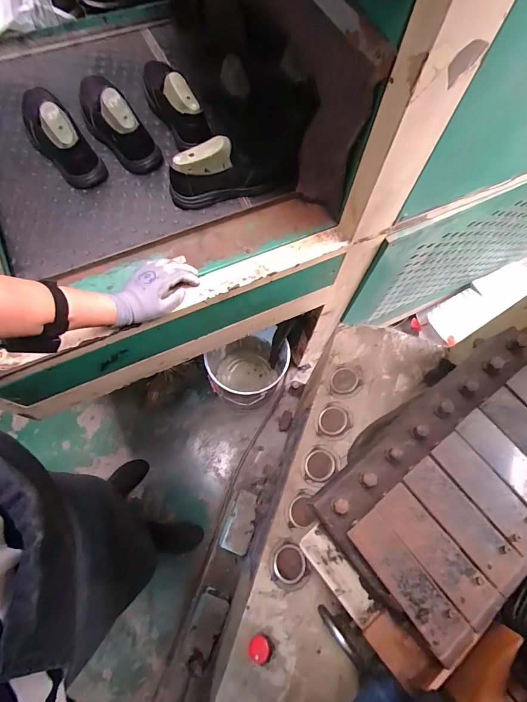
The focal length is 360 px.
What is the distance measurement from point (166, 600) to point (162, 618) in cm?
5.9

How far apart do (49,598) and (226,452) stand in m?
1.25

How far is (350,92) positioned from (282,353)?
880mm

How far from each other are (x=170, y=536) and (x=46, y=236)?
1.13 metres

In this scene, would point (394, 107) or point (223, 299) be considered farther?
point (223, 299)

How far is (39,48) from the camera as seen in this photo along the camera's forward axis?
97.3 cm

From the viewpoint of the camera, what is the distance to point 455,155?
63.8 cm

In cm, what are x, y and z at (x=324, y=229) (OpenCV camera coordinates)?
(12.6, -25.1, 73.3)

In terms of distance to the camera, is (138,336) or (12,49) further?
(12,49)

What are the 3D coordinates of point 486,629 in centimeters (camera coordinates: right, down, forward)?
(25.0, 31.3, 40.0)

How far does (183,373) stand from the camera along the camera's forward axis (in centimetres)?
156.1

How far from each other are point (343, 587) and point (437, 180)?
2.340 ft

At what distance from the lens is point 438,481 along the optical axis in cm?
44.4

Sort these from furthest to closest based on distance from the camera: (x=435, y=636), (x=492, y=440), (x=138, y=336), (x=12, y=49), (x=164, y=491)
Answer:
(x=164, y=491)
(x=12, y=49)
(x=138, y=336)
(x=492, y=440)
(x=435, y=636)

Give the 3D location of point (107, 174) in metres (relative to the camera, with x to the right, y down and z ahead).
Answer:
(-0.351, -0.395, 0.798)

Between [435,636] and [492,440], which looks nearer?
[435,636]

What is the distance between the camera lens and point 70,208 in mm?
778

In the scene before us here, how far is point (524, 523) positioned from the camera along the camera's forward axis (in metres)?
0.43

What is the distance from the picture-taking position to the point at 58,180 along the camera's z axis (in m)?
0.80

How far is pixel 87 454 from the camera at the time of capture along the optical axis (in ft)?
4.61

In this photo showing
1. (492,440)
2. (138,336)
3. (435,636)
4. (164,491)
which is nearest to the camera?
(435,636)

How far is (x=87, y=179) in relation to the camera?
784mm

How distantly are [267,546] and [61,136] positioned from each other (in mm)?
942
